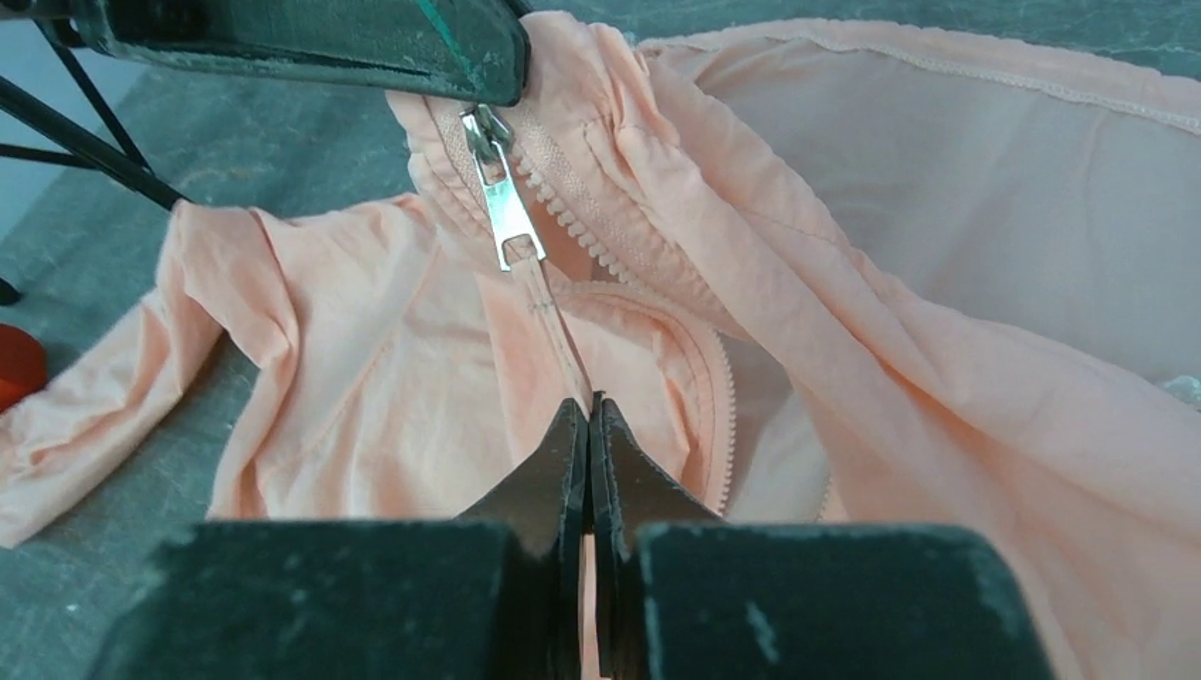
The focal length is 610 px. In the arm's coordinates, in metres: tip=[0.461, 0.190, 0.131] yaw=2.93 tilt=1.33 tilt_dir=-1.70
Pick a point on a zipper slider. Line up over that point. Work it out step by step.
Zipper slider: pixel (496, 184)
Spot straight below the gripper: (681, 497)
Error right in the image ~ -0.007 m
Error up in the image ~ 0.035 m
Image right, in the arm's axes = (cos(yaw), sin(yaw)) = (cos(2.93), sin(2.93)) = (-0.978, 0.210)
Image up, in the arm's axes = (-sin(yaw), cos(yaw)) = (-0.210, -0.978)
Move = error right * image right + error up * image up = -0.007 * (-0.978, 0.210) + 0.035 * (-0.210, -0.978) = (-0.001, -0.036) m
Target = tip + move = (0.461, 0.190) + (-0.001, -0.036) = (0.460, 0.154) m
Length of the move = sqrt((-0.001)**2 + (-0.036)**2) = 0.036 m
Lined up to begin with (within 0.02 m)? 0.036 >= 0.02, so no
